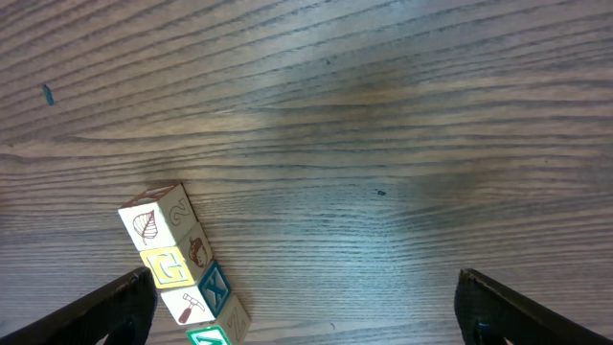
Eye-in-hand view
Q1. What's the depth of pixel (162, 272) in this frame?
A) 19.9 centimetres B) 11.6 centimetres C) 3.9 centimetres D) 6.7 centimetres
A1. A)

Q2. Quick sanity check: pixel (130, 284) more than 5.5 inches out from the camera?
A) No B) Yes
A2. A)

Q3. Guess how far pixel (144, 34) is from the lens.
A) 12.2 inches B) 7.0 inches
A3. B)

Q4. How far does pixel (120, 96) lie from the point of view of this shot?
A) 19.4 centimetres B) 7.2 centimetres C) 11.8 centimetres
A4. A)

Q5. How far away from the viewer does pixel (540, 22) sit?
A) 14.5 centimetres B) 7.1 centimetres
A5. A)

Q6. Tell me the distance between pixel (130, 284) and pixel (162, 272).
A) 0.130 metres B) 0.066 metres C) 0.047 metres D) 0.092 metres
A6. A)

